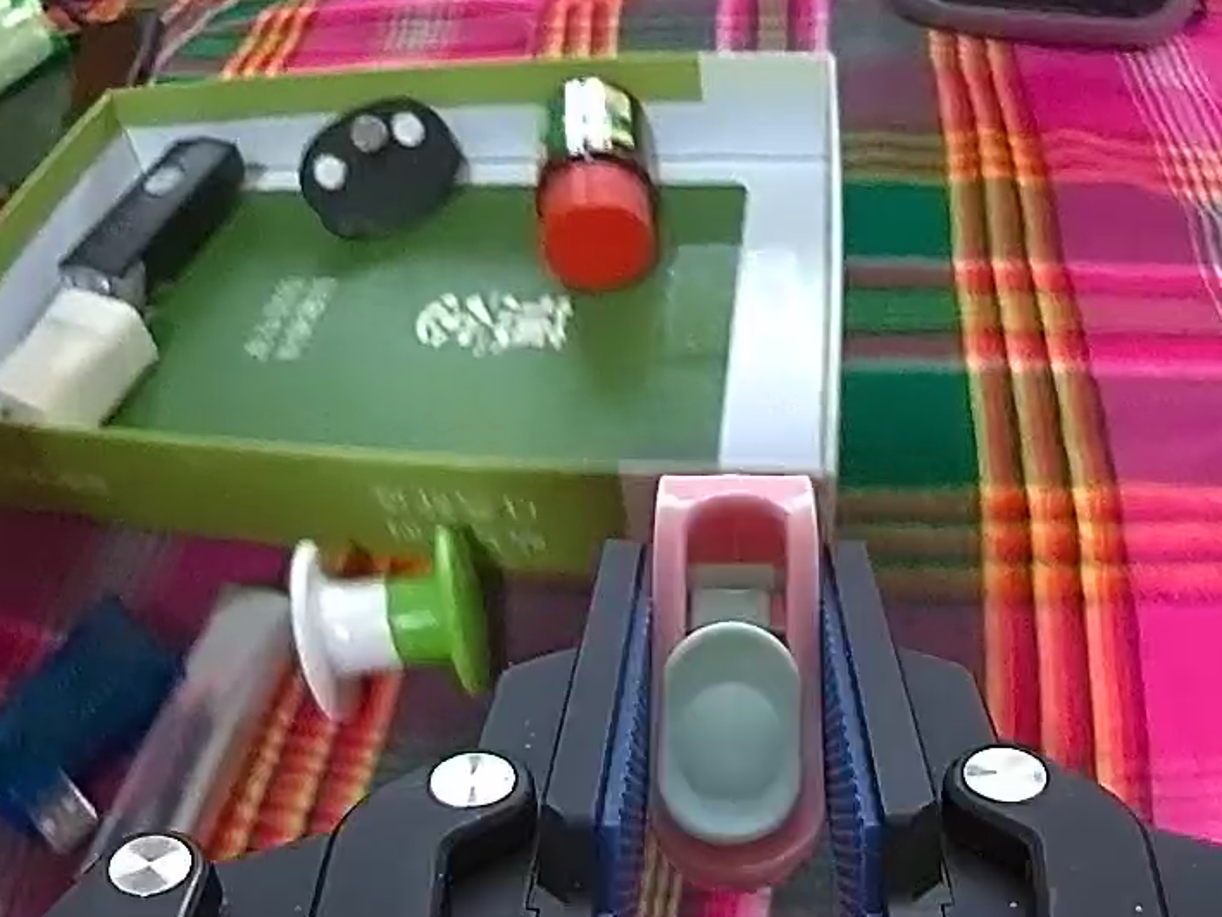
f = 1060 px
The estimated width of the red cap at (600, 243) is 2.7 centimeters.
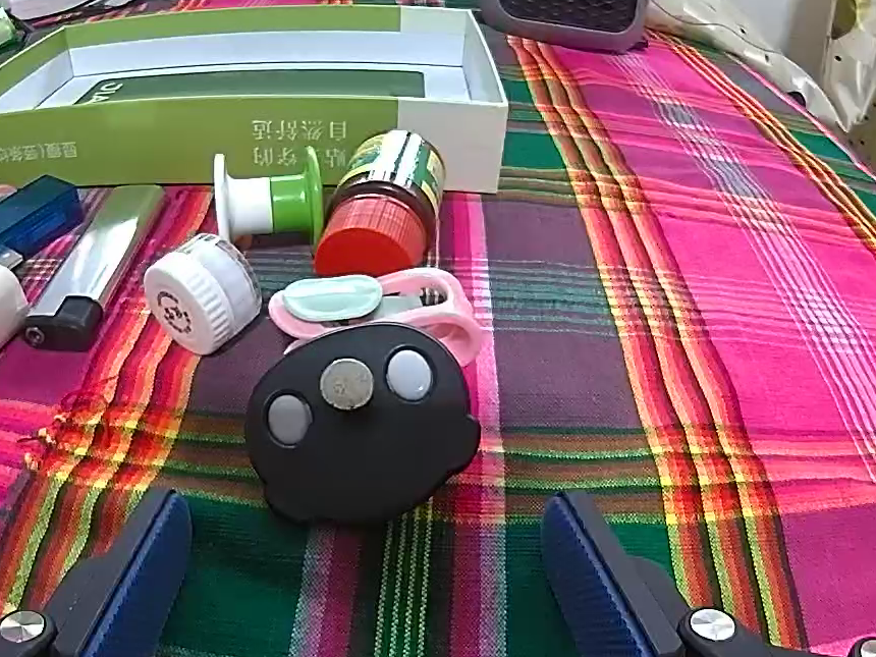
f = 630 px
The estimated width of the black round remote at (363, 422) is 4.5 centimeters.
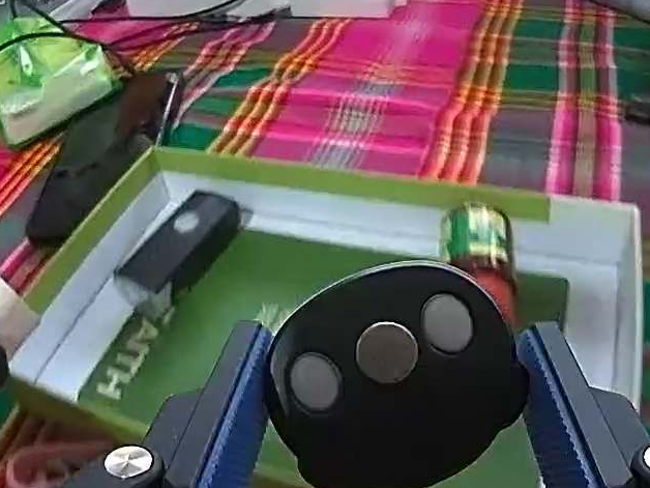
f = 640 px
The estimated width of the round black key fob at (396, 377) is 4.5 centimeters.
